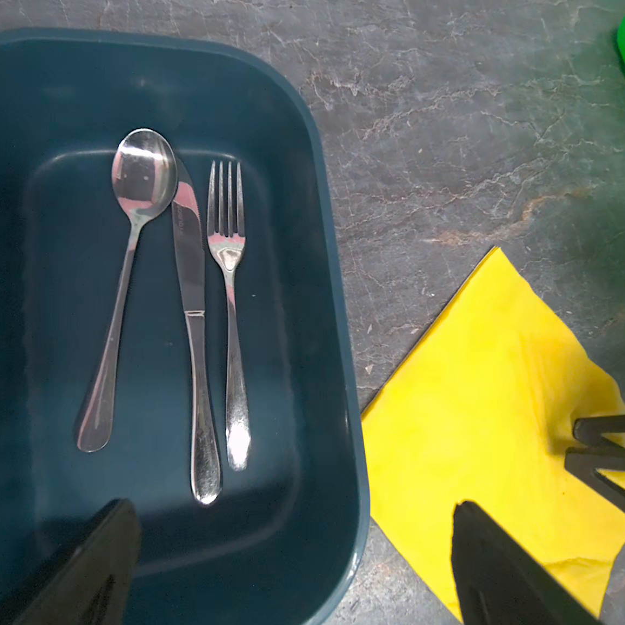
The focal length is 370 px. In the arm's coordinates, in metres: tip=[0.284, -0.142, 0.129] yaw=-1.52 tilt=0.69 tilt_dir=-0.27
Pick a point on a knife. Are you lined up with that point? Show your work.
Knife: pixel (188, 234)
Going straight down, the gripper lands at: (232, 452)
Offset right in the picture ~ -0.029 m
Offset up in the picture ~ 0.119 m
Picture right, in the arm's axes = (cos(yaw), sin(yaw)) = (cos(-1.52), sin(-1.52)) = (0.051, -0.999)
Picture up, in the arm's axes = (-sin(yaw), cos(yaw)) = (0.999, 0.051)
Move = offset right * picture right + offset up * picture up = -0.029 * (0.051, -0.999) + 0.119 * (0.999, 0.051) = (0.117, 0.035) m
Target = tip + move = (0.284, -0.142) + (0.117, 0.035) = (0.401, -0.107) m
Distance to move = sqrt(0.117**2 + 0.035**2) = 0.122 m
Lined up (within 0.02 m)? 0.122 >= 0.02, so no
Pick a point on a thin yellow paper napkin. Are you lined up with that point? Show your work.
Thin yellow paper napkin: pixel (467, 422)
Going straight down, the gripper lands at: (232, 452)
Offset right in the picture ~ 0.156 m
Offset up in the picture ~ 0.012 m
Picture right, in the arm's axes = (cos(yaw), sin(yaw)) = (cos(-1.52), sin(-1.52)) = (0.051, -0.999)
Picture up, in the arm's axes = (-sin(yaw), cos(yaw)) = (0.999, 0.051)
Move = offset right * picture right + offset up * picture up = 0.156 * (0.051, -0.999) + 0.012 * (0.999, 0.051) = (0.020, -0.155) m
Target = tip + move = (0.284, -0.142) + (0.020, -0.155) = (0.304, -0.297) m
Distance to move = sqrt(0.020**2 + (-0.155)**2) = 0.156 m
Lined up (within 0.02 m)? 0.156 >= 0.02, so no
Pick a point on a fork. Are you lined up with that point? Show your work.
Fork: pixel (224, 211)
Going straight down, the gripper lands at: (232, 452)
Offset right in the picture ~ -0.008 m
Offset up in the picture ~ 0.135 m
Picture right, in the arm's axes = (cos(yaw), sin(yaw)) = (cos(-1.52), sin(-1.52)) = (0.051, -0.999)
Picture up, in the arm's axes = (-sin(yaw), cos(yaw)) = (0.999, 0.051)
Move = offset right * picture right + offset up * picture up = -0.008 * (0.051, -0.999) + 0.135 * (0.999, 0.051) = (0.134, 0.015) m
Target = tip + move = (0.284, -0.142) + (0.134, 0.015) = (0.418, -0.127) m
Distance to move = sqrt(0.134**2 + 0.015**2) = 0.135 m
Lined up (within 0.02 m)? 0.135 >= 0.02, so no
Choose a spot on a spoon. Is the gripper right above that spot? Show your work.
Spoon: pixel (144, 159)
Going straight down, the gripper lands at: (232, 452)
Offset right in the picture ~ -0.055 m
Offset up in the picture ~ 0.155 m
Picture right, in the arm's axes = (cos(yaw), sin(yaw)) = (cos(-1.52), sin(-1.52)) = (0.051, -0.999)
Picture up, in the arm's axes = (-sin(yaw), cos(yaw)) = (0.999, 0.051)
Move = offset right * picture right + offset up * picture up = -0.055 * (0.051, -0.999) + 0.155 * (0.999, 0.051) = (0.152, 0.063) m
Target = tip + move = (0.284, -0.142) + (0.152, 0.063) = (0.436, -0.079) m
Distance to move = sqrt(0.152**2 + 0.063**2) = 0.165 m
Lined up (within 0.02 m)? 0.165 >= 0.02, so no
